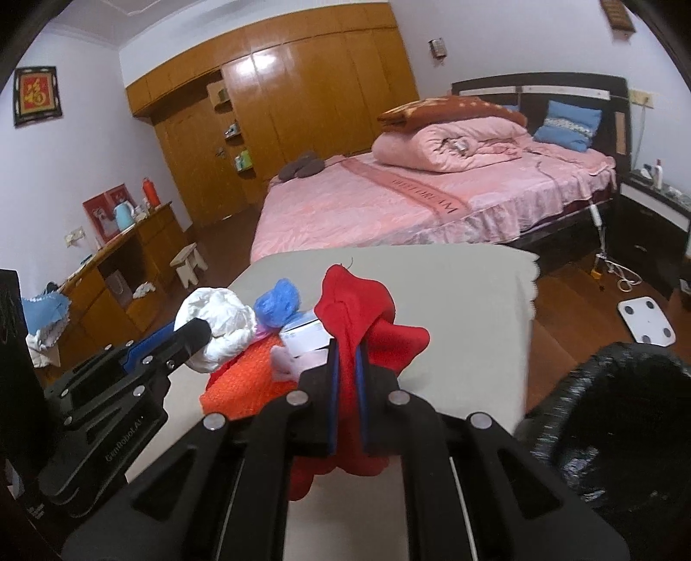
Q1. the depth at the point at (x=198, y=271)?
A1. 2.128m

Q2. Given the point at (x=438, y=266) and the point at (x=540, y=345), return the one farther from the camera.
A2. the point at (x=540, y=345)

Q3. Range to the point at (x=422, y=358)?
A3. 0.283m

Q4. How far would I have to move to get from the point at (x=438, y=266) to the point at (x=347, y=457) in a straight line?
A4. 0.360m

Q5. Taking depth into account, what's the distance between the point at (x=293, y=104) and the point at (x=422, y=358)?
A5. 3.228m

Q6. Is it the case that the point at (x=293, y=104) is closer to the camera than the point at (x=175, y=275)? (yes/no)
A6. no

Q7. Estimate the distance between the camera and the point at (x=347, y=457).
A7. 0.098m

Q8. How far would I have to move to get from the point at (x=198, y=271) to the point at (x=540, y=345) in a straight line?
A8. 2.482m

